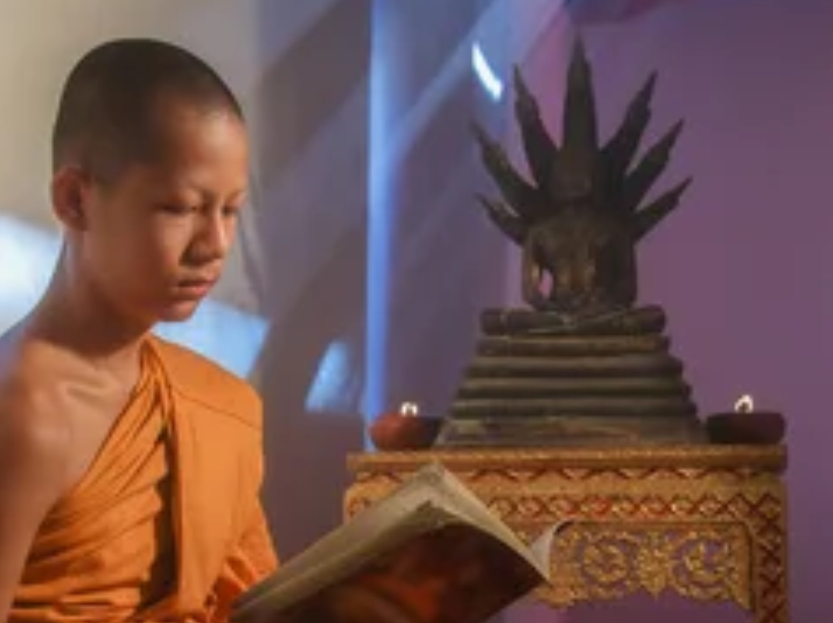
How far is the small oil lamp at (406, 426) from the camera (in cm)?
379.7
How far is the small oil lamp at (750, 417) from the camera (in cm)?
361.9
